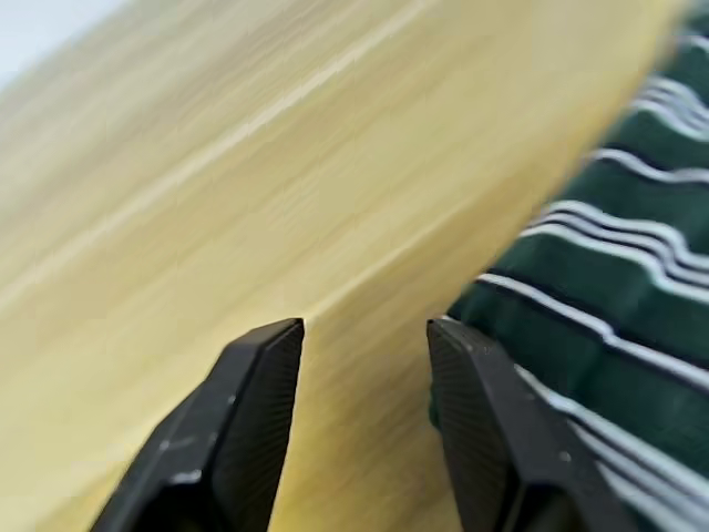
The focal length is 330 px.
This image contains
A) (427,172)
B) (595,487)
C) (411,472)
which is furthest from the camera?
(427,172)

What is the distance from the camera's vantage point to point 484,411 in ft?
0.203

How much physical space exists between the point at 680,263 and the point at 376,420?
0.344ft

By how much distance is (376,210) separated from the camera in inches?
5.55

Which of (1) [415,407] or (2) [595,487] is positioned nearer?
(2) [595,487]

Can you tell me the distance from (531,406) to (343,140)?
5.54 inches

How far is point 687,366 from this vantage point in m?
0.090

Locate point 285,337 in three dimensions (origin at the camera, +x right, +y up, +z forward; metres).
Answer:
(-0.018, -0.012, 0.082)

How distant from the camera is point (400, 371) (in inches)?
4.52

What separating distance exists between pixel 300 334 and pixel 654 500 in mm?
106

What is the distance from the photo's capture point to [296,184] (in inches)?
6.14

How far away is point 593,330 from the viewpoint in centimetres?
9.7

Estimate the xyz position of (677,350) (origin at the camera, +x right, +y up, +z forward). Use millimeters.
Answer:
(88, -17, 92)

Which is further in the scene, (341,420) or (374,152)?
(374,152)

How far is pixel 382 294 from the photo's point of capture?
0.416ft

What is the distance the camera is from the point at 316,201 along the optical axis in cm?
15.0

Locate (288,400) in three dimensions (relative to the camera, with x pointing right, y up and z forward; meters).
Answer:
(-0.018, -0.028, 0.086)

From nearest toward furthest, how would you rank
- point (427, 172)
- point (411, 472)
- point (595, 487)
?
point (595, 487), point (411, 472), point (427, 172)

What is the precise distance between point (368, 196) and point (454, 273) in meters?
0.051

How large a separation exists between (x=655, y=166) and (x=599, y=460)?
9.8 cm

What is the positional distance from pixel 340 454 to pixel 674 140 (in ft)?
0.513

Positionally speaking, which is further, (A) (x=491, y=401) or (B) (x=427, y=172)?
(B) (x=427, y=172)

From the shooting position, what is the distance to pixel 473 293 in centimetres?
11.4
